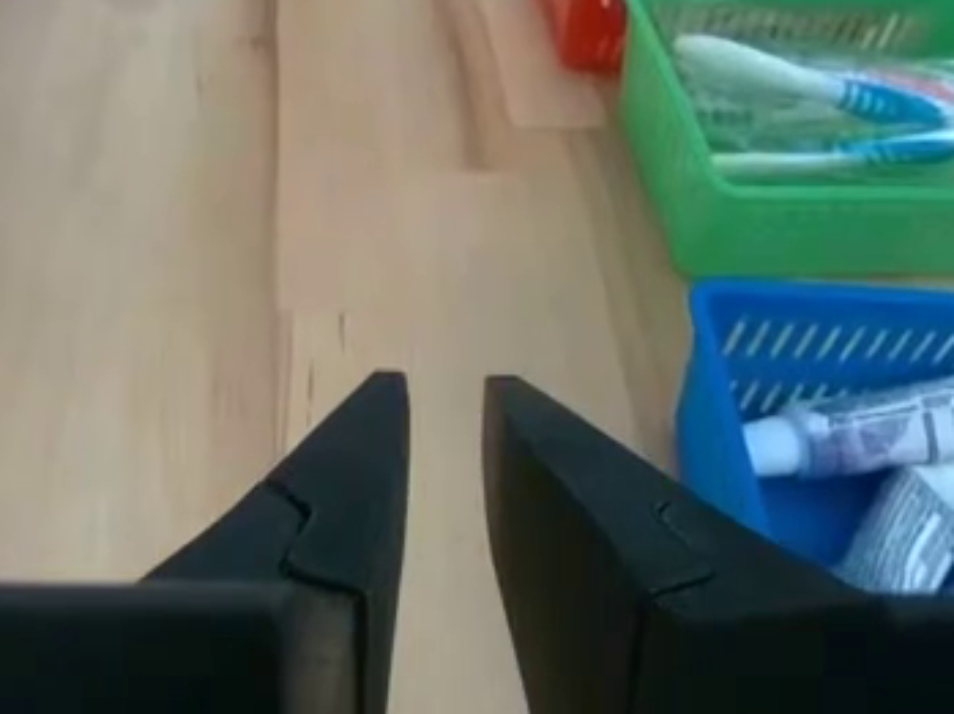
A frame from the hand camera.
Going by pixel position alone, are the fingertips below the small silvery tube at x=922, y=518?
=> No.
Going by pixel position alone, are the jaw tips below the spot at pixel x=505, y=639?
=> No.
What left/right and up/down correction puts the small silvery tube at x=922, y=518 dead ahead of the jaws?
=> Translate 13cm right and 9cm down.
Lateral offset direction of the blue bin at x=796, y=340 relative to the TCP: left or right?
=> Looks like right.
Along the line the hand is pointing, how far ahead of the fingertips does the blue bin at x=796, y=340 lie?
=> Approx. 13cm.
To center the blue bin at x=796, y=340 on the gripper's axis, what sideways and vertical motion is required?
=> It's 11cm right and 5cm down in the gripper's frame.
